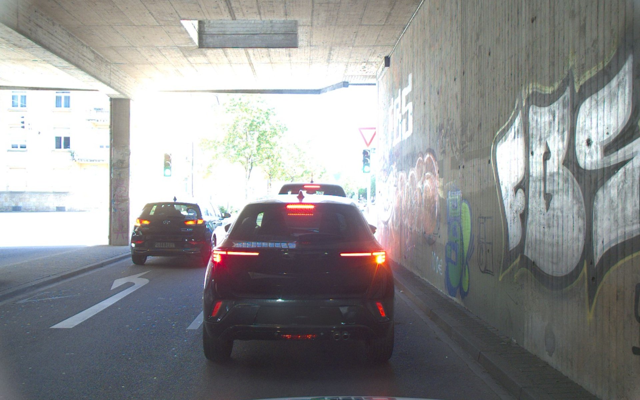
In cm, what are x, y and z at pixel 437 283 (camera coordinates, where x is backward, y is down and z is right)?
(-891, 137, 185)

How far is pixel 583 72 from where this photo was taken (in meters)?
4.27

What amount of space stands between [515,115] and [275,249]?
9.65ft

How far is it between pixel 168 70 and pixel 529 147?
1155cm

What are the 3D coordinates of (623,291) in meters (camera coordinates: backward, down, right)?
(-3.74, 0.63, 2.08)

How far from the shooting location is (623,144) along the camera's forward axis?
147 inches

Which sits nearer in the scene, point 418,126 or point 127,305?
point 127,305

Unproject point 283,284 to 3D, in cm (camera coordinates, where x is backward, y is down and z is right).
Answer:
(-452, 70, -35)

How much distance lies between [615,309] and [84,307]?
641 cm

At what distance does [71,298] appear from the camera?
7916mm

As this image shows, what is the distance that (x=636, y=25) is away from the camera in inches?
143

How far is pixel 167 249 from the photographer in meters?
11.4

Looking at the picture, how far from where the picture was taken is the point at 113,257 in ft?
41.1

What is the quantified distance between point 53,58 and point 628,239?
10.9 m

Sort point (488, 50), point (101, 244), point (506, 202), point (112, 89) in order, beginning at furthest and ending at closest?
point (101, 244)
point (112, 89)
point (488, 50)
point (506, 202)

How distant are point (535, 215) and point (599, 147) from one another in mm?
1216

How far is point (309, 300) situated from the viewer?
4416 mm

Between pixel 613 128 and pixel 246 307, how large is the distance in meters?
3.12

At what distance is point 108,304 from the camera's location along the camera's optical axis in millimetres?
7578

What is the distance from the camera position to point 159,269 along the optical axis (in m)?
11.3

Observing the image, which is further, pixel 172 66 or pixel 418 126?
pixel 172 66

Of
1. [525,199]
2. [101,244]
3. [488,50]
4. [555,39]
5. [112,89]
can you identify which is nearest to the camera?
[555,39]

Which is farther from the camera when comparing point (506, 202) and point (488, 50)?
point (488, 50)
